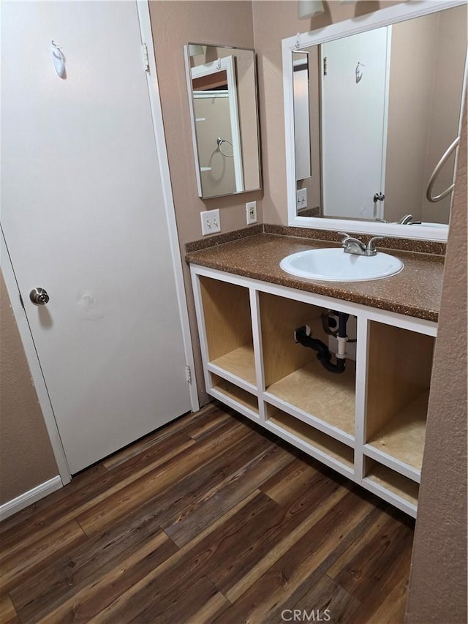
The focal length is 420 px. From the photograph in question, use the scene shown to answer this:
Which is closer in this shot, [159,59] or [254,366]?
[159,59]

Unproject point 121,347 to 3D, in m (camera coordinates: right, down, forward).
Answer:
(-0.53, 0.16, 1.96)

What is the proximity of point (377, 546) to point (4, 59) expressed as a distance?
7.03 feet

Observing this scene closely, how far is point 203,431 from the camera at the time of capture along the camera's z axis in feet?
7.23

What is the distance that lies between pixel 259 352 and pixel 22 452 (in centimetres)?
109

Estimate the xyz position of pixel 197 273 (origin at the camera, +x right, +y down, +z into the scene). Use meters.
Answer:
(-0.18, -0.19, 2.08)

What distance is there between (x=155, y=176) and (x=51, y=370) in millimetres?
963

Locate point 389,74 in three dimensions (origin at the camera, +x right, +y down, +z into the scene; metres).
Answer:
(0.63, -0.96, 1.69)

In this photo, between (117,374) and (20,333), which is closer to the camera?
(20,333)

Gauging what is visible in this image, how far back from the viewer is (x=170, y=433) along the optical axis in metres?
2.21

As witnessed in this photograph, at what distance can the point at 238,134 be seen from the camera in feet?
6.99

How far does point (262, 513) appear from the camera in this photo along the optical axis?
5.53 ft

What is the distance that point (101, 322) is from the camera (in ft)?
6.14

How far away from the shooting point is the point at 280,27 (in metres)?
1.96

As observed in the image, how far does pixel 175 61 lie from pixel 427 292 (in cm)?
146

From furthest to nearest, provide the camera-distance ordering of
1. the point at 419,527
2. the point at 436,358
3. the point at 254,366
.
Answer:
the point at 254,366
the point at 419,527
the point at 436,358

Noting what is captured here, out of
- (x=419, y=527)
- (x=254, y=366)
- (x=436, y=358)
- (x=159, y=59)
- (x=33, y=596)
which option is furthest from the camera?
(x=254, y=366)

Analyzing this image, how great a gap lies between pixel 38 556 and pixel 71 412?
0.56m

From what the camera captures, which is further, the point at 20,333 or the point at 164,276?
the point at 164,276

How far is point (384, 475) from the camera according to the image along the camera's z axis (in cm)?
161

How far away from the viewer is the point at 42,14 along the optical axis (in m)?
1.47

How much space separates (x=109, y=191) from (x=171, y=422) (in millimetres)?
1240

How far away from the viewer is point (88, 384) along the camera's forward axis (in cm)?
189
